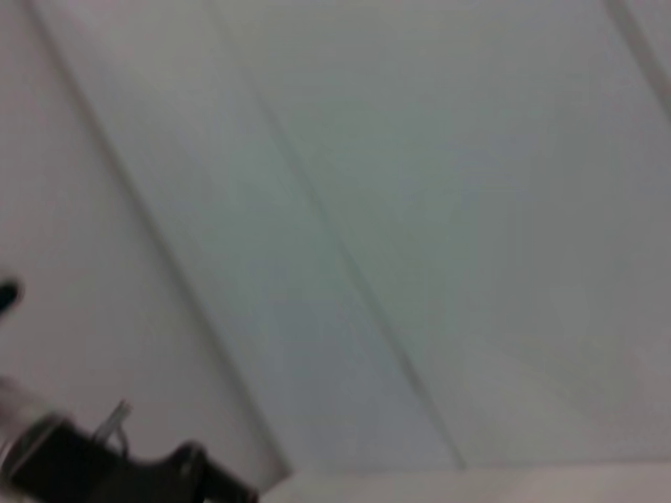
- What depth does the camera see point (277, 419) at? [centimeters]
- 101.4 cm
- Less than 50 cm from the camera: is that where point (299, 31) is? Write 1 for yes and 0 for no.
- 0
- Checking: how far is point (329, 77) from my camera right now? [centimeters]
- 70.9 cm
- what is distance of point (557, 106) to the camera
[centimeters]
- 56.0 cm
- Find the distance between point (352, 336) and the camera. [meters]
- 0.833 m
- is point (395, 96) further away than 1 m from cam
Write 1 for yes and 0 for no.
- 0
